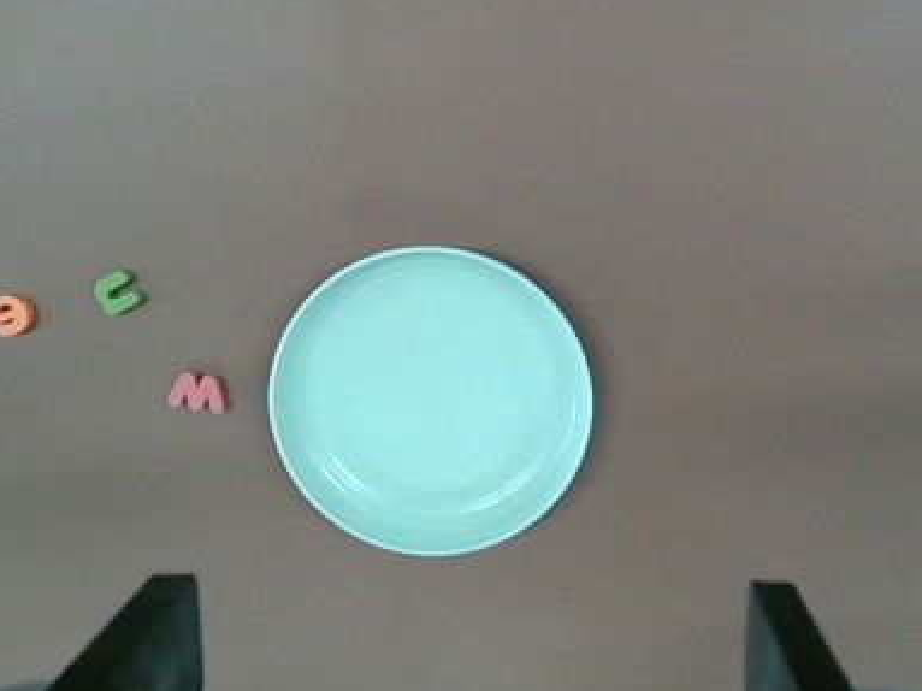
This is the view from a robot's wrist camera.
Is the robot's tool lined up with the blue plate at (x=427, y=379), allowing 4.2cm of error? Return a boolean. False
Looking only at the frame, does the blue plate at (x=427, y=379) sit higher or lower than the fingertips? Higher
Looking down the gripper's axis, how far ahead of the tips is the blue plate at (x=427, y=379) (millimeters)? 420
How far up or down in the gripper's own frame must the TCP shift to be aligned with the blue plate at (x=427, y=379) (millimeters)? down by 62
